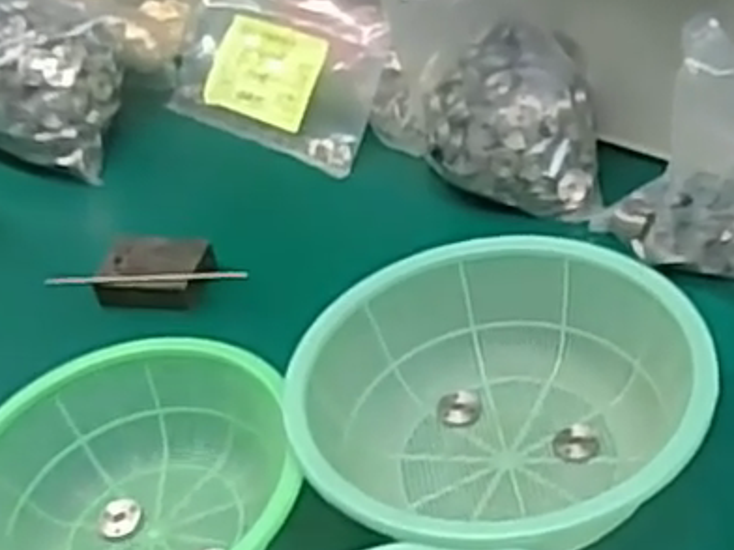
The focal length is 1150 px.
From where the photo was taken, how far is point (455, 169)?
67.7 cm

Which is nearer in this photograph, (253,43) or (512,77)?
(512,77)

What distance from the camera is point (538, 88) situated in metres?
0.67

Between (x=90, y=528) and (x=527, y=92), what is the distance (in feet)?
1.12

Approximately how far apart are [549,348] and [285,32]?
33.3 cm

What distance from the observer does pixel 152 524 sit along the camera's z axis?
1.851ft

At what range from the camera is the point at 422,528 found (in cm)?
45.8

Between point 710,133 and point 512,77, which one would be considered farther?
point 512,77

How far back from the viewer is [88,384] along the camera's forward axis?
1.966ft

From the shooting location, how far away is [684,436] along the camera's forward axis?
463 millimetres

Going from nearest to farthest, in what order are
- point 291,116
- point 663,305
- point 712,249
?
point 663,305 < point 712,249 < point 291,116

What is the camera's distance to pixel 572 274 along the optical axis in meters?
0.57

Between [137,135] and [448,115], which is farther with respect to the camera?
[137,135]

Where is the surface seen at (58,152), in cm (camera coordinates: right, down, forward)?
(-21.1, -8.4, 80.6)

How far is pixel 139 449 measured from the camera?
59.4 cm

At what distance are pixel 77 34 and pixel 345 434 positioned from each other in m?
0.40

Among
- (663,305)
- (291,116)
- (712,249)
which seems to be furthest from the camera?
(291,116)

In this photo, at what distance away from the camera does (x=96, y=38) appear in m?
0.81

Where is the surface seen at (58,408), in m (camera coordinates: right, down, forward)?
(-0.155, 0.068, 0.589)

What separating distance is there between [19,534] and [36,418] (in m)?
0.06

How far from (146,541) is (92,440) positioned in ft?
0.22

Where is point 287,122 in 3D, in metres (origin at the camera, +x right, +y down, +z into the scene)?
(-0.053, -0.103, 0.789)
